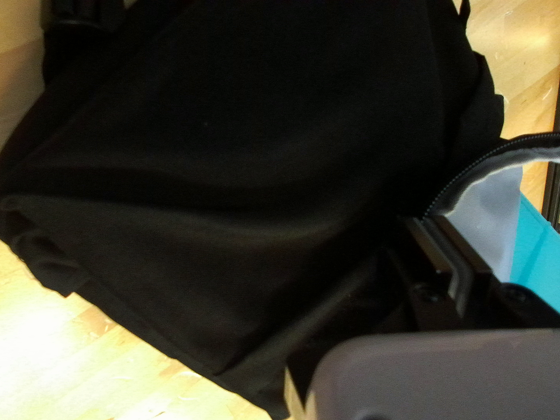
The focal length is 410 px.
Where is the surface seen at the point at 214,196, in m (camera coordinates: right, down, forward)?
(-0.024, -0.005, 0.149)

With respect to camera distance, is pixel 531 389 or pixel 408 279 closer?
pixel 531 389

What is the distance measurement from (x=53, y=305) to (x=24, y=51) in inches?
6.51

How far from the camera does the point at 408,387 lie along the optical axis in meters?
0.072

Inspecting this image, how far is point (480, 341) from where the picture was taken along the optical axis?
8.2cm

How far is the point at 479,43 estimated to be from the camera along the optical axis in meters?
0.479

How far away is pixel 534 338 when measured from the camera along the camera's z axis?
3.26 inches

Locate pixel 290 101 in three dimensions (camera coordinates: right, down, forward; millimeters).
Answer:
(4, -41, 155)

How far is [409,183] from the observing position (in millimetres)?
172

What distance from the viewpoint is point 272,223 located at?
0.500 feet

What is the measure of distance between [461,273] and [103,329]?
0.897ft

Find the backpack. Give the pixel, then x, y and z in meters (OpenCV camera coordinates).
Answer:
(233, 148), at (-0.017, -0.022, 0.149)

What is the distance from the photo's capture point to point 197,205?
14.7 cm

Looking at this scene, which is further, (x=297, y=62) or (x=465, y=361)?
(x=297, y=62)

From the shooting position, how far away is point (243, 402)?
440 millimetres

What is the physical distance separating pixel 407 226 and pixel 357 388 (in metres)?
0.085

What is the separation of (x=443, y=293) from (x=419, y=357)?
4.6cm
